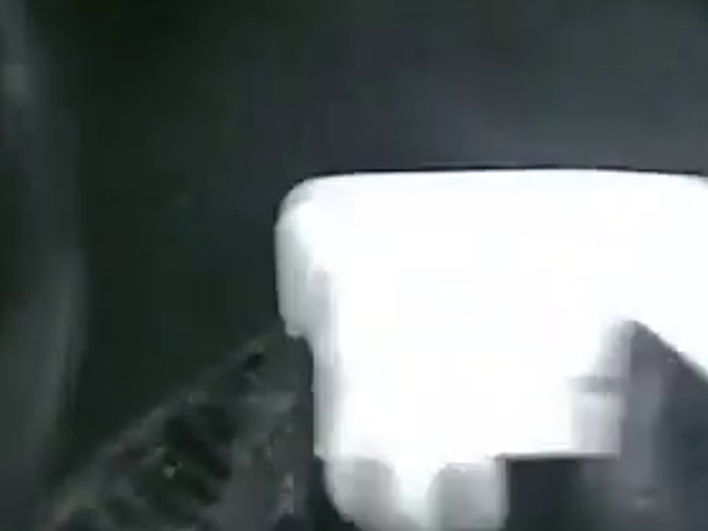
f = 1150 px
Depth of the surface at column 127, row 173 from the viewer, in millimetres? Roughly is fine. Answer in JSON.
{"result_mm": 138}
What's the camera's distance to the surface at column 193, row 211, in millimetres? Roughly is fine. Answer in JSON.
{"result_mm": 138}
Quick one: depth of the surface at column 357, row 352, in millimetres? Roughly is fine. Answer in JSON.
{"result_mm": 120}
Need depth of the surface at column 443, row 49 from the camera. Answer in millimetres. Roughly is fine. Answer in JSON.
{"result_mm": 133}
